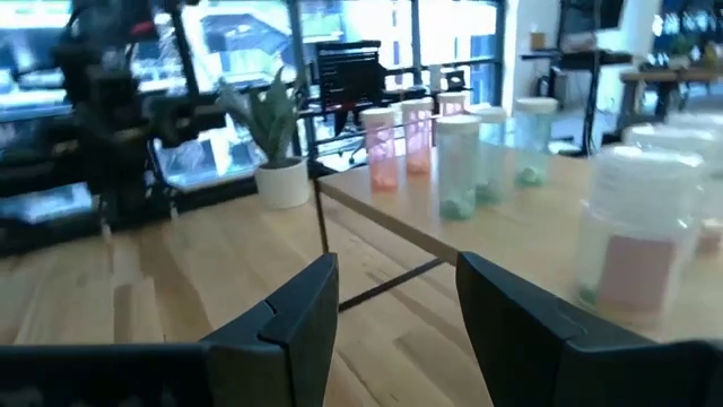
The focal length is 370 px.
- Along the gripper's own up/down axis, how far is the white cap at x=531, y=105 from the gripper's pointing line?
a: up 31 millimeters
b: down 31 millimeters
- a
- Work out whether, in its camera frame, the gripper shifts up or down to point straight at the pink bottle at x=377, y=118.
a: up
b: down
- a
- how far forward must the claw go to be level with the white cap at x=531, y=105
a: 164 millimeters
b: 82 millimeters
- a
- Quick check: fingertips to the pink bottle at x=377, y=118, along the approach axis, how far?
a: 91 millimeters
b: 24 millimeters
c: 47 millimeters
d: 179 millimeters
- d
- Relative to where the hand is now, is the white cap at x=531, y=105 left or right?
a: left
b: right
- b
